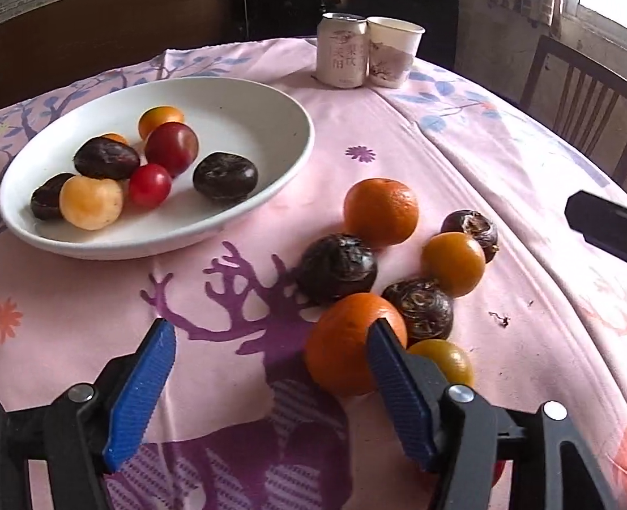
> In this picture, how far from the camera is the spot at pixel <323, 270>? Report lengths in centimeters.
17.4
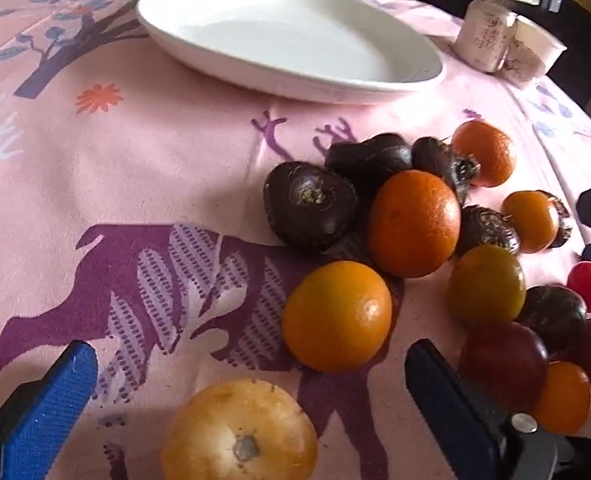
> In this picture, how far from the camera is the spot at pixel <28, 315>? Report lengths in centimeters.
11.5
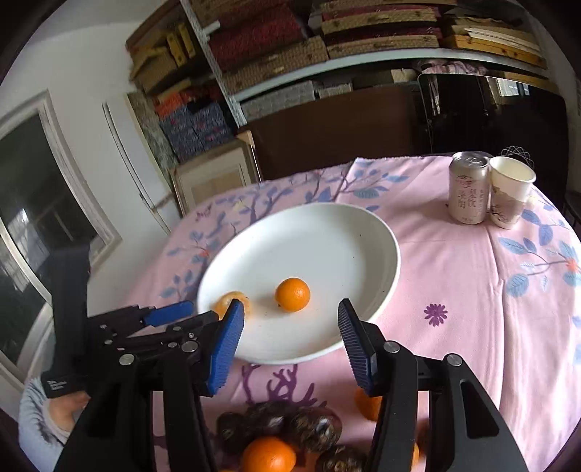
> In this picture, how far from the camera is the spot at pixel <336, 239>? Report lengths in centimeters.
31.4
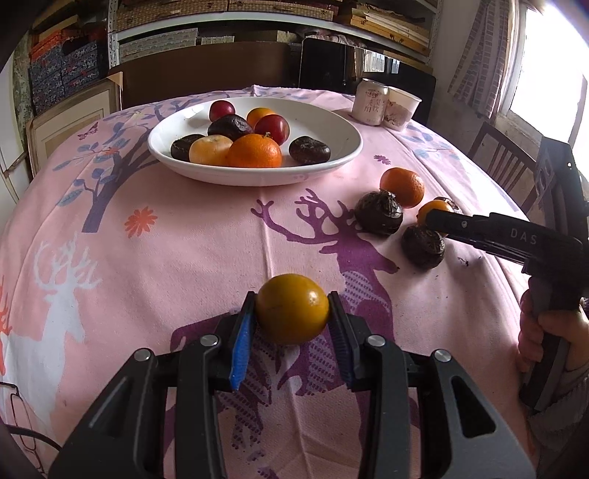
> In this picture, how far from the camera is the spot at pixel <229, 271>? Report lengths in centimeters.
14.5
